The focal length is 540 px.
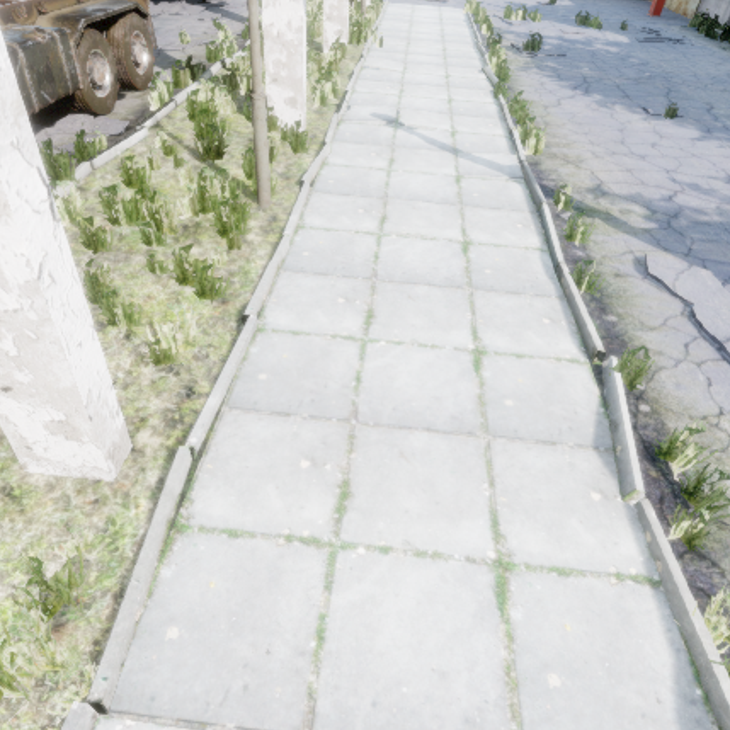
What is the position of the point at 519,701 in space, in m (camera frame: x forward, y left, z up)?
(2.83, -0.77, -1.67)

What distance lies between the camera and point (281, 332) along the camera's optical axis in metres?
4.89

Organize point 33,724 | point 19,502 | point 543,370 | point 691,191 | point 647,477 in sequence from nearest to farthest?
point 33,724 → point 19,502 → point 647,477 → point 543,370 → point 691,191

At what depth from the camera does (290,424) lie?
13.4 ft

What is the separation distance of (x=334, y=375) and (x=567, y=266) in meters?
3.20

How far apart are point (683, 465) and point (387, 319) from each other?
2.65m

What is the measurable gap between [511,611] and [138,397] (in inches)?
118

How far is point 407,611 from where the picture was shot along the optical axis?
3124mm

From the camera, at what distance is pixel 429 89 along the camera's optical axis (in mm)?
11319

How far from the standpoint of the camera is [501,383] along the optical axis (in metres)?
4.56

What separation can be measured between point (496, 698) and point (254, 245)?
476 cm

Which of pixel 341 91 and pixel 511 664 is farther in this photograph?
pixel 341 91

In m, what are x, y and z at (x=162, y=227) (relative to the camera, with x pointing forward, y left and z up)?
(6.03, 2.28, 1.57)

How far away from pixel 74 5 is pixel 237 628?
10.2m

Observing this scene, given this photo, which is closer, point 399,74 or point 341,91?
point 341,91

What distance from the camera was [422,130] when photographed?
30.5 ft

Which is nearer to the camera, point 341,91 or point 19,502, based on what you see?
point 19,502

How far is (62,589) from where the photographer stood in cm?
290

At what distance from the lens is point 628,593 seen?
3280 mm

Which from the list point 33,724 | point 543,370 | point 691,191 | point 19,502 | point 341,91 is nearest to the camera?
point 33,724

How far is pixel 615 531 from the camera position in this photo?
3579mm

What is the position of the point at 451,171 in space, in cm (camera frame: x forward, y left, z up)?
(796, -130, 291)

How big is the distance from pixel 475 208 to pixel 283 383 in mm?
4042
